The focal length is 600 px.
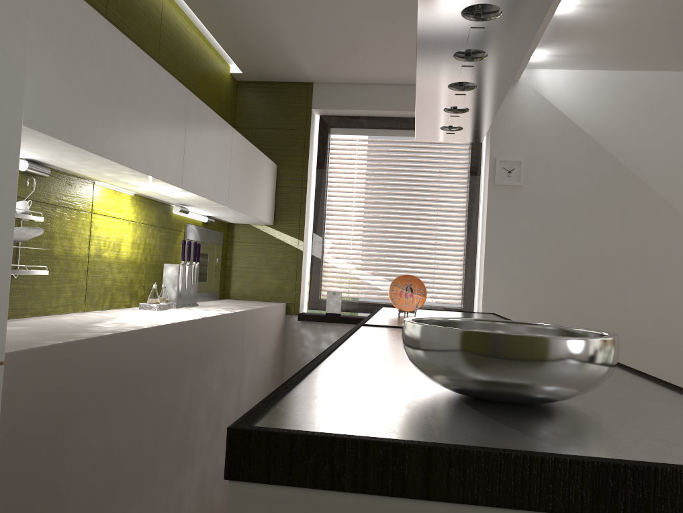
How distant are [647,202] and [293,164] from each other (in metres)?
2.38

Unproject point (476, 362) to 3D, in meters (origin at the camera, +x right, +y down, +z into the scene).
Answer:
(0.17, 0.14, 0.77)

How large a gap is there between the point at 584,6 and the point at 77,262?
108 inches

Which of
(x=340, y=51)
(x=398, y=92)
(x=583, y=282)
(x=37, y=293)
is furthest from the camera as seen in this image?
(x=398, y=92)

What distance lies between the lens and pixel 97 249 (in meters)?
2.54

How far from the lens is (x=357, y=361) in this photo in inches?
46.2

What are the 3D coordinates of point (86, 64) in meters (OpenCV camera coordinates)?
(-0.76, -0.57, 1.79)

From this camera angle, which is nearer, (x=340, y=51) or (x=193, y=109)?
(x=193, y=109)

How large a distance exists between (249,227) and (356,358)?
125 inches

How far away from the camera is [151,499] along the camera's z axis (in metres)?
2.11

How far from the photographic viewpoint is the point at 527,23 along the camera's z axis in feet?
5.13

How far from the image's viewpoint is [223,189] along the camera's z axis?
3.11 meters

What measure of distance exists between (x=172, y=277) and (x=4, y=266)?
5.81 ft

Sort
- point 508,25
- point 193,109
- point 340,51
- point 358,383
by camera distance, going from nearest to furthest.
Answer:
point 358,383 < point 508,25 < point 193,109 < point 340,51

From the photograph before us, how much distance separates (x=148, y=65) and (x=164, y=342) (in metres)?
1.01

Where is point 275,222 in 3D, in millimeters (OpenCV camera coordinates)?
(-476, -240, 4264)

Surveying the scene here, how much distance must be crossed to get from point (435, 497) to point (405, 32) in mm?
3114

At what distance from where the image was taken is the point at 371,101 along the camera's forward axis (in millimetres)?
4222

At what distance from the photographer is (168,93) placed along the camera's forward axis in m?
2.37

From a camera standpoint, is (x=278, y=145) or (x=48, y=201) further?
(x=278, y=145)

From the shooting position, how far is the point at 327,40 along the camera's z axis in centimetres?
348

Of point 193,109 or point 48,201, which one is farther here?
point 193,109

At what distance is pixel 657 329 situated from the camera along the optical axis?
3827 millimetres
